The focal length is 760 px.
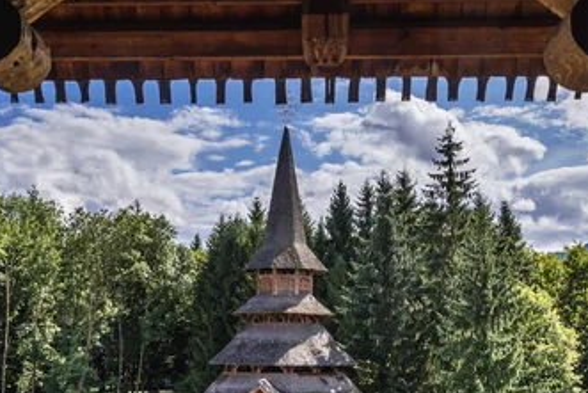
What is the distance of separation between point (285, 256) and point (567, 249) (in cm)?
2946

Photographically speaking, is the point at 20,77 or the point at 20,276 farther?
the point at 20,276

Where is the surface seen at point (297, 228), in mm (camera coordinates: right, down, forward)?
(129, 1169, 27962)

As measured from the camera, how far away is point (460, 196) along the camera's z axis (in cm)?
4431

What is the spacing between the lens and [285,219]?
2807cm

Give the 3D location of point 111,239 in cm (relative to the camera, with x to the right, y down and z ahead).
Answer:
(-926, 215, 3862)

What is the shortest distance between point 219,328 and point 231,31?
35.1 m

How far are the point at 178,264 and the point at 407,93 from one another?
39.7 m

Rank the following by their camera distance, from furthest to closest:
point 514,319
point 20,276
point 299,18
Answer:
point 20,276, point 514,319, point 299,18

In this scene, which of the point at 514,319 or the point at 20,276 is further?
the point at 20,276

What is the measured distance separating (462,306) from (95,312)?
62.5ft

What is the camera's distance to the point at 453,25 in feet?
12.4

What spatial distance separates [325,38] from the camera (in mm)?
3501

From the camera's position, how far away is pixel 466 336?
89.3ft

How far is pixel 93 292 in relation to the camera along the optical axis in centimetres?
3779

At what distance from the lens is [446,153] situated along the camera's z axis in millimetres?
45515

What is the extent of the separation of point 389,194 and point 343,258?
5.72 metres

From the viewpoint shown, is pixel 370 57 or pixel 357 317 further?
pixel 357 317

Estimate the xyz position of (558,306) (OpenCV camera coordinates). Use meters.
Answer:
(14.67, 6.10, 42.35)

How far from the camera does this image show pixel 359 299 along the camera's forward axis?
32.4m

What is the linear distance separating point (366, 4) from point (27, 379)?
36353mm

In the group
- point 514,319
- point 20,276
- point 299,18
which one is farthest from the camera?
point 20,276

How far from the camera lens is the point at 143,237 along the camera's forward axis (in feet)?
130
